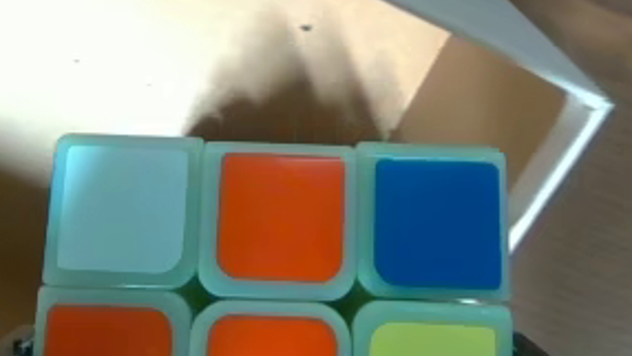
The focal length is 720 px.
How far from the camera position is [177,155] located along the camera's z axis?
0.08 meters

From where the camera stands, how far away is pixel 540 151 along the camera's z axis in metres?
0.17

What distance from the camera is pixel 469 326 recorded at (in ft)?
0.28

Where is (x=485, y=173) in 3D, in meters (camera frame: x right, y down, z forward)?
(0.020, -0.001, 0.086)

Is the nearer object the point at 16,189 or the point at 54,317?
the point at 54,317

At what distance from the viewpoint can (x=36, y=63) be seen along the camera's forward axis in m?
0.24

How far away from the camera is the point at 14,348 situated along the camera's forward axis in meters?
0.08

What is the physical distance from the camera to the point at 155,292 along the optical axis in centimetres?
8.3

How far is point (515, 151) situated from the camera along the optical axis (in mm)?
175

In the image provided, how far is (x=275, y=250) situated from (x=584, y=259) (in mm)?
242

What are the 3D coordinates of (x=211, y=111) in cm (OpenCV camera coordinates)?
(-3.8, -2.4, 25.7)

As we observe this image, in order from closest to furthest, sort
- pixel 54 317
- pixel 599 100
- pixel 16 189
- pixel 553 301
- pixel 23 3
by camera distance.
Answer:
pixel 54 317 → pixel 599 100 → pixel 23 3 → pixel 16 189 → pixel 553 301

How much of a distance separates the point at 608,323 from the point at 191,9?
21.5cm

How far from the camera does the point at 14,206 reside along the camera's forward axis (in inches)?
10.73

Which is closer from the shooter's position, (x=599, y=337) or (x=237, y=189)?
(x=237, y=189)

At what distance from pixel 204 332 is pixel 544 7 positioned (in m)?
0.20

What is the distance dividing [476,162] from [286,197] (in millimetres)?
23

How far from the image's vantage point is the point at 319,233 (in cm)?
8.4

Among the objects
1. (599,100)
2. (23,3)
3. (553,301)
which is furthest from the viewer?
(553,301)

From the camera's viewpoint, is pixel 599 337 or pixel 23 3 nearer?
pixel 23 3

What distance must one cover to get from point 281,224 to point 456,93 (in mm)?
148

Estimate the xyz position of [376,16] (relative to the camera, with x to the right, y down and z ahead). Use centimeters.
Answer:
(2.0, -5.5, 24.2)

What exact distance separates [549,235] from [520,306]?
1.37 inches
